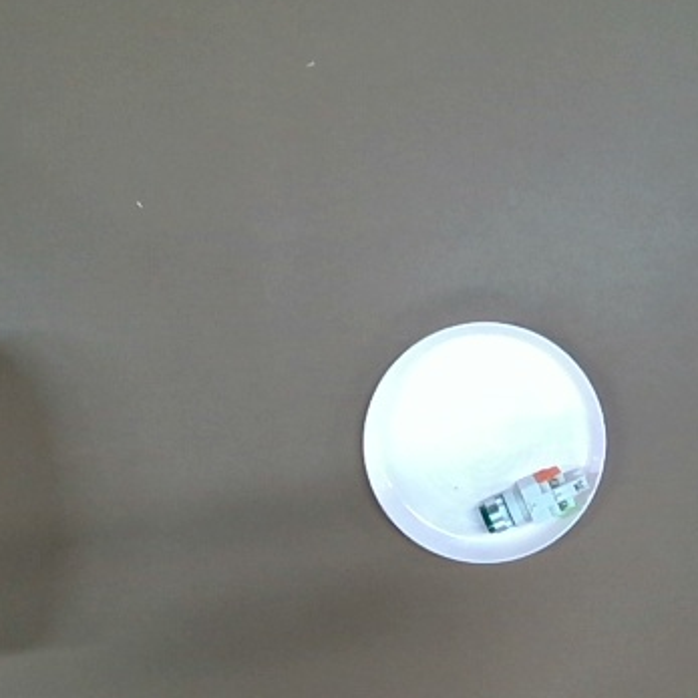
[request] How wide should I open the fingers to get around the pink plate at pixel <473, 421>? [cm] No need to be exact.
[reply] ~19 cm.
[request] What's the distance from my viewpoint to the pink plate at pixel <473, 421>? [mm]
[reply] ~601 mm.
